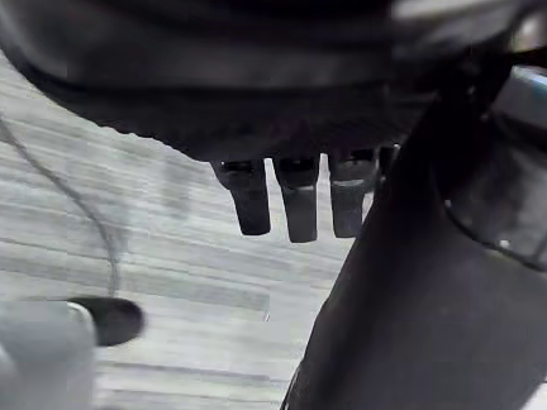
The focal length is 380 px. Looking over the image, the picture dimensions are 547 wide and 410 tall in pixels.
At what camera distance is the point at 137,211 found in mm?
642

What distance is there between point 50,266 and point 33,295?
0.150 feet

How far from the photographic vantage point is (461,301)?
43 millimetres

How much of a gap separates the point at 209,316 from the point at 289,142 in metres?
0.611

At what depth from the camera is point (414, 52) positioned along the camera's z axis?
0.161 feet

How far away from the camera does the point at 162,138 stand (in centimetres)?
7.6

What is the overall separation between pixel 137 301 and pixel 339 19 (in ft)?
2.100

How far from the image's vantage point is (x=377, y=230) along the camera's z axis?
0.049 m

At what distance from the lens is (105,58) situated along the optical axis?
5.9cm

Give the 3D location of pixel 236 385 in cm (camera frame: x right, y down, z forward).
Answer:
(-6.3, 31.1, 64.7)

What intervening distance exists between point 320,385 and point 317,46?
50 mm

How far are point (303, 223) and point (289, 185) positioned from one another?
24 mm

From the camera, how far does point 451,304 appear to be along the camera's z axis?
0.143 feet

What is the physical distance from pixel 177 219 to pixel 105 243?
0.110 m

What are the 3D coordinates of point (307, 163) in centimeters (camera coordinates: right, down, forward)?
(1.4, -1.6, 15.2)

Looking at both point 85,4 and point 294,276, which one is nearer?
point 85,4

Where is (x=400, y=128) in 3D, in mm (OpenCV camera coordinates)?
(25, -15, 72)

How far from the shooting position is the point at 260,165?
0.500 ft

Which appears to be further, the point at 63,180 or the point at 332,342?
the point at 63,180

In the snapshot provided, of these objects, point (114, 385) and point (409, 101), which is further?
point (114, 385)

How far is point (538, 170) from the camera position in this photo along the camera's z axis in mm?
35
